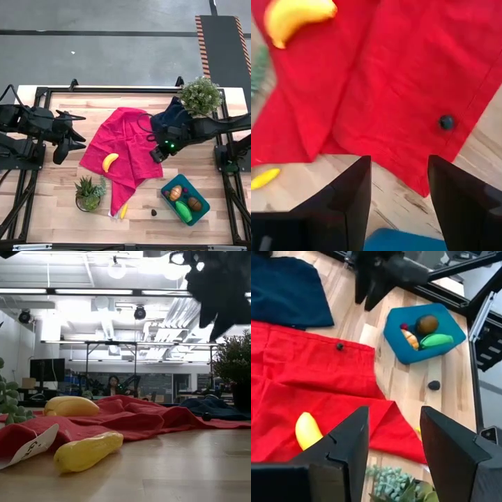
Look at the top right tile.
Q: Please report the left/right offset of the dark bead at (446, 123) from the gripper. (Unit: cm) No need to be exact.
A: 5 cm right
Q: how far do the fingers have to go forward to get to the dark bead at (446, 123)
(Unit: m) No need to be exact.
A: 0.11 m
